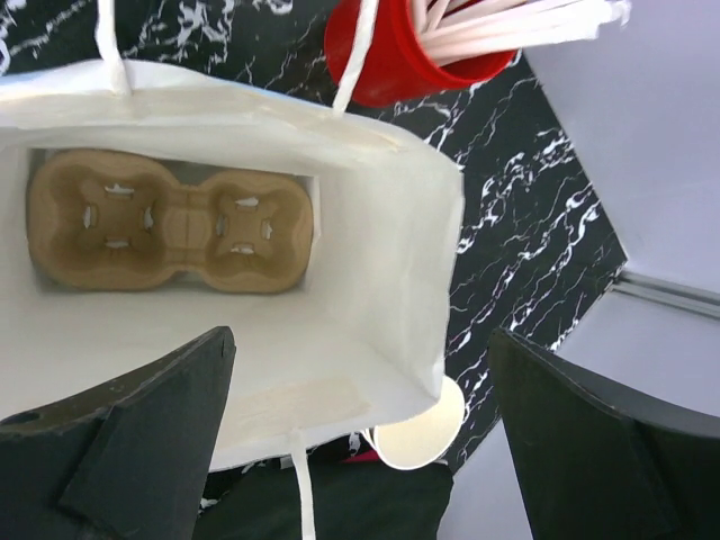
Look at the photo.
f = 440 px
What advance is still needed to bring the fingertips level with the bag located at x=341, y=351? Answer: Roughly 6.3 cm.
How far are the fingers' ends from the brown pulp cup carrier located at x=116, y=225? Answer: Around 31.5 cm to the brown pulp cup carrier.
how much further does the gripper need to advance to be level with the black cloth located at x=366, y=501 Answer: 4.2 cm more.
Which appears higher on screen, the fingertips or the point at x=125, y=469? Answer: The fingertips are higher in the photo.
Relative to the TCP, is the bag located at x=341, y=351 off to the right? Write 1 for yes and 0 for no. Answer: 0
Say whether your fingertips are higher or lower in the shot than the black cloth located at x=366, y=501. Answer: The fingertips are higher in the shot.
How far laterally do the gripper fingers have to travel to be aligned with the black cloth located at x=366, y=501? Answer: Estimate: 0.4 cm to the right.
